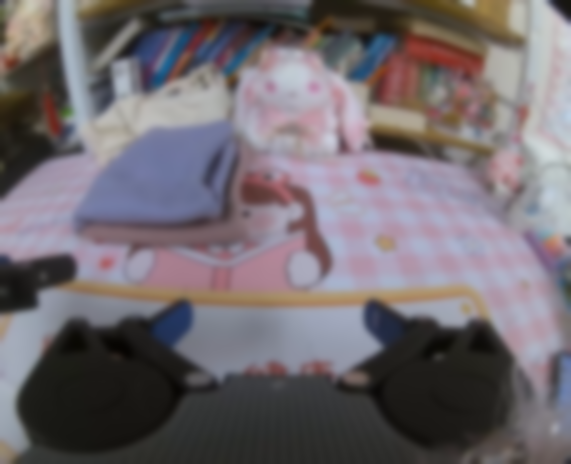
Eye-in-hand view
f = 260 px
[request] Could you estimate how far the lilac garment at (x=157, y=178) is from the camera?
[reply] 10.8 inches.
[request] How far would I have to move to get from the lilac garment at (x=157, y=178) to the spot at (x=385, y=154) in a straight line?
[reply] 14.9 inches.
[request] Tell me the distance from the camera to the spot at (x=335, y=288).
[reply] 8.9 inches.
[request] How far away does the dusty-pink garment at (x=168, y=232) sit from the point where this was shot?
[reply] 9.7 inches.
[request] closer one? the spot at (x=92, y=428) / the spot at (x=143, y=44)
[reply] The spot at (x=92, y=428).
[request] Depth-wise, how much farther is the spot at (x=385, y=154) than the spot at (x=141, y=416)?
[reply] 15.7 inches.
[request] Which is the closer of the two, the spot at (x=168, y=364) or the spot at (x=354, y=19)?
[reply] The spot at (x=168, y=364).
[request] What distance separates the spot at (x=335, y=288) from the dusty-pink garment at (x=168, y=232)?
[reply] 6.6 inches.
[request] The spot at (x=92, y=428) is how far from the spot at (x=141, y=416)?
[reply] 0.4 inches.
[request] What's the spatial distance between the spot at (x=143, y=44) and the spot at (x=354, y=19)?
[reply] 17.7 inches.
